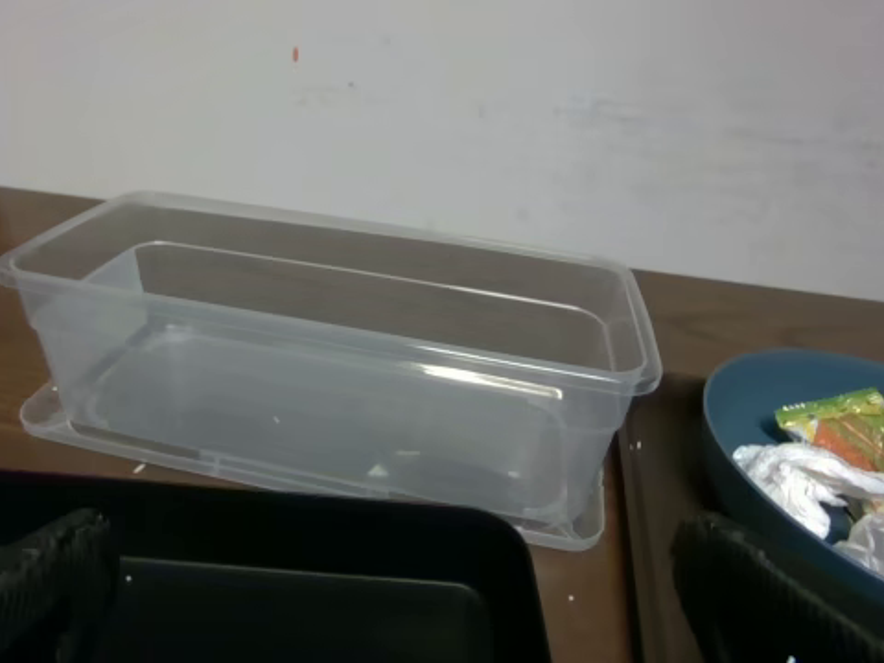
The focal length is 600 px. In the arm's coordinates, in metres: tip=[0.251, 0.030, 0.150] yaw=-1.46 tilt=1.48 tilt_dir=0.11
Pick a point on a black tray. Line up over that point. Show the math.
Black tray: pixel (264, 590)
Going straight down, the gripper lands: below the picture
Offset right in the picture ~ -0.043 m
Offset up in the picture ~ 0.101 m
Picture right, in the arm's axes = (cos(yaw), sin(yaw)) = (cos(-1.46), sin(-1.46)) = (0.111, -0.994)
Picture up, in the arm's axes = (-sin(yaw), cos(yaw)) = (0.994, 0.111)
Move = offset right * picture right + offset up * picture up = -0.043 * (0.111, -0.994) + 0.101 * (0.994, 0.111) = (0.096, 0.054) m
New position = tip + move = (0.251, 0.030) + (0.096, 0.054) = (0.347, 0.084) m
Distance to move = sqrt(0.096**2 + 0.054**2) = 0.110 m
Lined up to begin with (within 0.02 m)? 0.110 >= 0.02, so no
